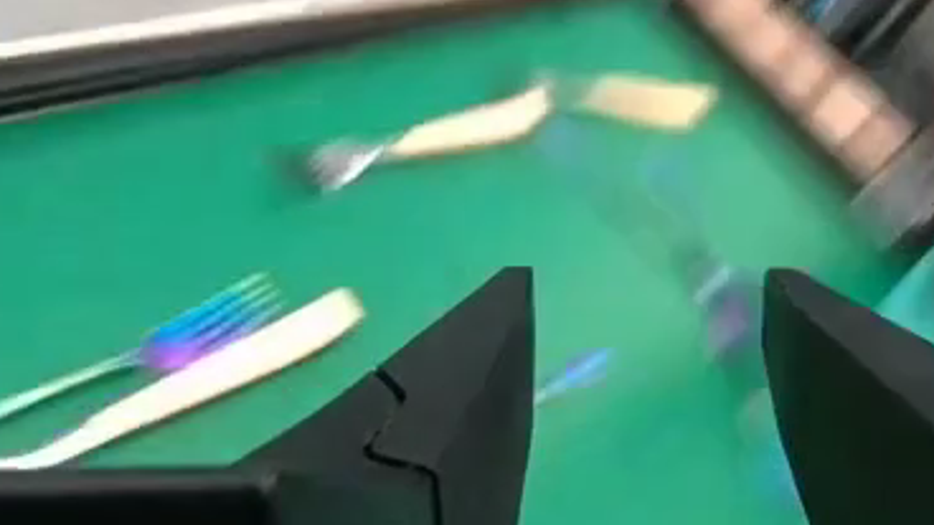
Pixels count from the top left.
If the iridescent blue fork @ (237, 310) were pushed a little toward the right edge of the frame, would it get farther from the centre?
no

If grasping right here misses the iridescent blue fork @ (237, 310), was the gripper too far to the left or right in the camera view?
right

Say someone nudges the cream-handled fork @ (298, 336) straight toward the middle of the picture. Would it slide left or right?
right

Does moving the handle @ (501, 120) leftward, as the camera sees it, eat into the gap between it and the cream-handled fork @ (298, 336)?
yes

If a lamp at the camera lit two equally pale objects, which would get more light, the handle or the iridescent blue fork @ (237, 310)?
the iridescent blue fork

